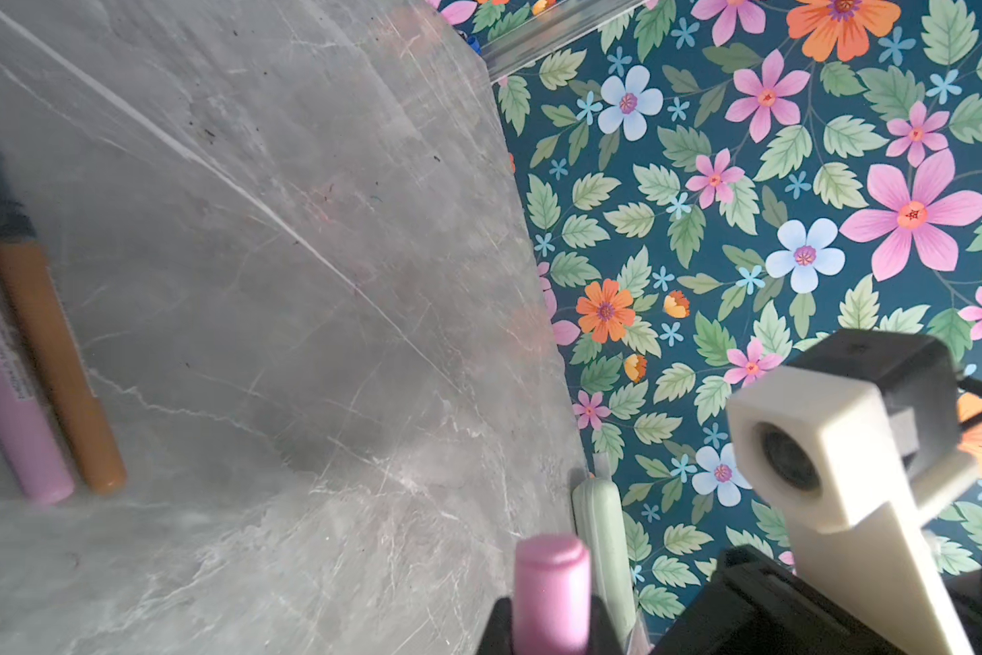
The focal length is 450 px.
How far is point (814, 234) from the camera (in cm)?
57.3
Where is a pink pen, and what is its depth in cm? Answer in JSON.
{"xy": [550, 575], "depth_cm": 7.3}
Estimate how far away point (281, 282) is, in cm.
24.5
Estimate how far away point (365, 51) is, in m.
0.364
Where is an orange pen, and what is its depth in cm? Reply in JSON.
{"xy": [21, 264], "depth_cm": 14.3}
